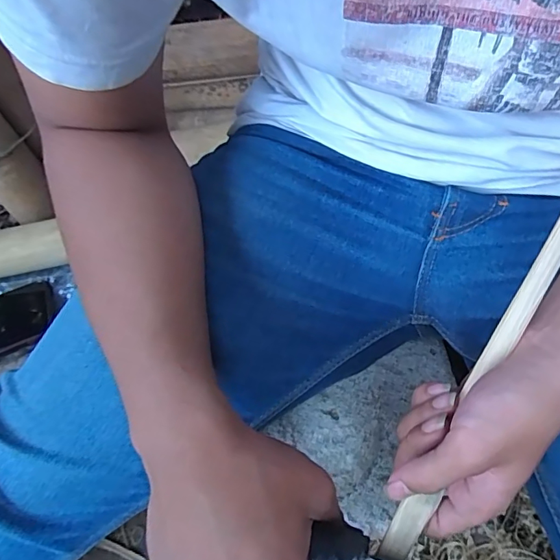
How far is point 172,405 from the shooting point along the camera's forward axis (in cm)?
24.2

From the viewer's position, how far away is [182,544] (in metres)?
0.23

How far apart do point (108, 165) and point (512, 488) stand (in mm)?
299

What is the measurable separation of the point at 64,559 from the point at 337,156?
356 millimetres

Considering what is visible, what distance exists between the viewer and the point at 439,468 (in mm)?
216

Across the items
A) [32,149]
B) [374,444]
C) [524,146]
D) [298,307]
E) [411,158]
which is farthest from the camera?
[32,149]

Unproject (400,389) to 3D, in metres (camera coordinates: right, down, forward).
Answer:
(0.106, 0.093, 0.375)

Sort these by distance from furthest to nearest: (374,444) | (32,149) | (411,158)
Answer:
(32,149), (374,444), (411,158)

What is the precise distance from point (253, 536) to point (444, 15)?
0.27 m

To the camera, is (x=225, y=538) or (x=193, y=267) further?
(x=193, y=267)

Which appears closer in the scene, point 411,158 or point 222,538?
point 222,538

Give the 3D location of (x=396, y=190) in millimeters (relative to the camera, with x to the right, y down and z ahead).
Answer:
(81, -61, 297)

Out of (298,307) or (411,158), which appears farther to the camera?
(298,307)

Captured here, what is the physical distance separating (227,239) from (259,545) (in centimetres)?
18.6

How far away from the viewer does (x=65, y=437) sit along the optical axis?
32.3 centimetres

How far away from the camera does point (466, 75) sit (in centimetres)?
22.0

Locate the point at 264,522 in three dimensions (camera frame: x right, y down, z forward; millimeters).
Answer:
(-5, 118, 225)

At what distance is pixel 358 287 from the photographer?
323 mm

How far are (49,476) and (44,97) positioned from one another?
0.24 m

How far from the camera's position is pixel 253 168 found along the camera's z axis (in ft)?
1.11

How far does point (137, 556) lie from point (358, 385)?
0.27m

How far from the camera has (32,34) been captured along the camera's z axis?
0.25 meters

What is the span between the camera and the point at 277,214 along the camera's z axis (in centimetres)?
32.3
